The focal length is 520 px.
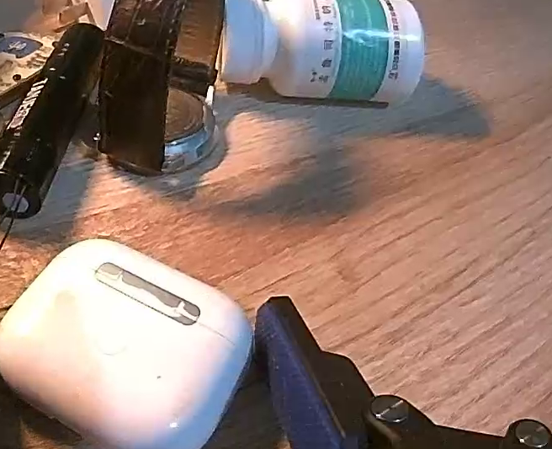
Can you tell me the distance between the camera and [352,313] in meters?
0.144

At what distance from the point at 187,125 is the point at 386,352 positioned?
96mm

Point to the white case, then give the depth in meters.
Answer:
[123, 351], 0.096 meters

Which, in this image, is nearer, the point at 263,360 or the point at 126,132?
the point at 263,360

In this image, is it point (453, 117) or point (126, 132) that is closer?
point (126, 132)

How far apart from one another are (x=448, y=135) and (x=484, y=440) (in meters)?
0.150

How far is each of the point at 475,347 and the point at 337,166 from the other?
7.8 cm

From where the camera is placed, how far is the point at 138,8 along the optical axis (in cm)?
12.7

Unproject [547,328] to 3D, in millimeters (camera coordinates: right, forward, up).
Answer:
(92, 154, -35)

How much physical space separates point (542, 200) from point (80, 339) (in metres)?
0.180

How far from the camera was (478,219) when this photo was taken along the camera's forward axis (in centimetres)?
17.9

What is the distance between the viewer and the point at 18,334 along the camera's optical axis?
94 millimetres

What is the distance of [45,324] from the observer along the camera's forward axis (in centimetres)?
9.6

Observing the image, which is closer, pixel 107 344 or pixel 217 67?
pixel 107 344

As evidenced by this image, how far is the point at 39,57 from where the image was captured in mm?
181

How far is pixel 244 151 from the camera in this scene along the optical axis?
177mm

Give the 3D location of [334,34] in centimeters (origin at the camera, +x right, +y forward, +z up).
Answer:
(2.3, 17.4, 6.5)

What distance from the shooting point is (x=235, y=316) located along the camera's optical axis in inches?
4.31
